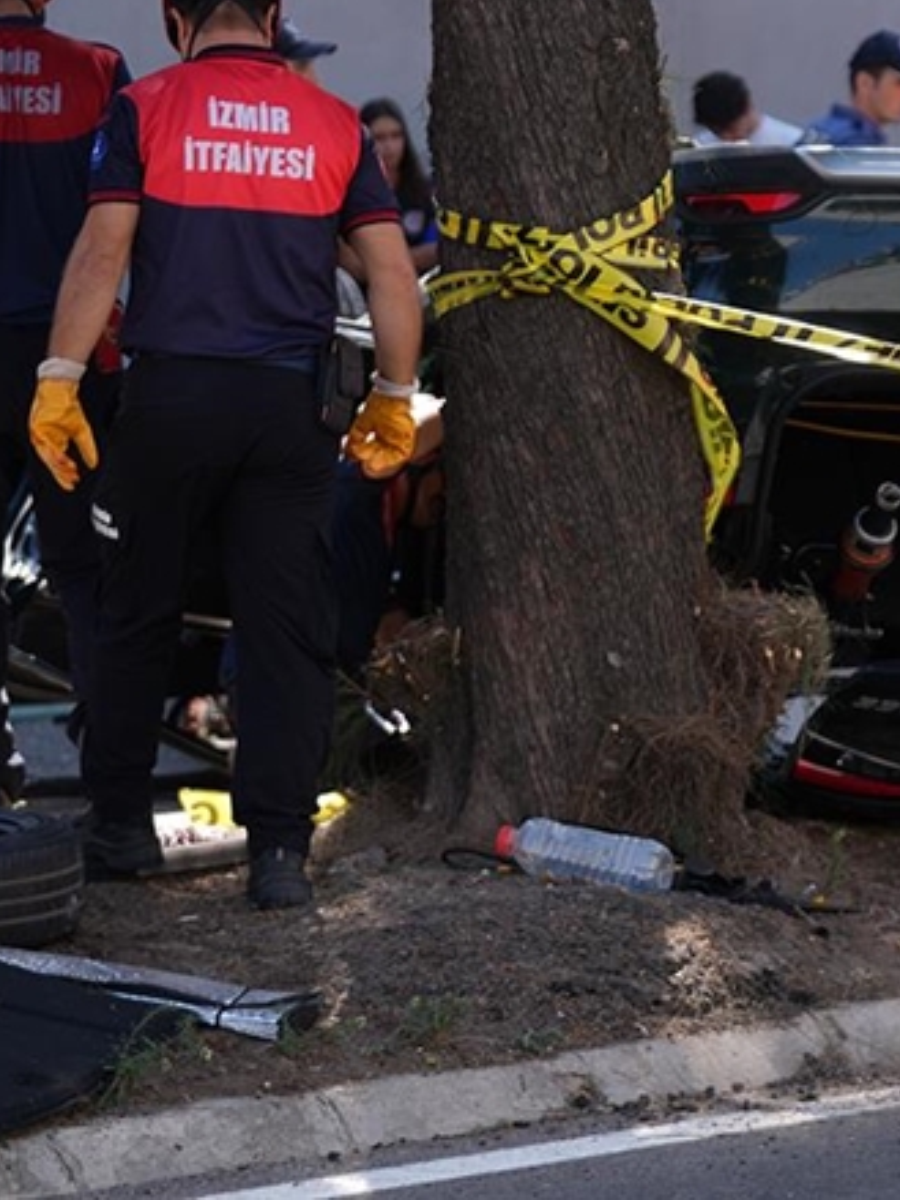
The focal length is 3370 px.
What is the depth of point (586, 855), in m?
6.93
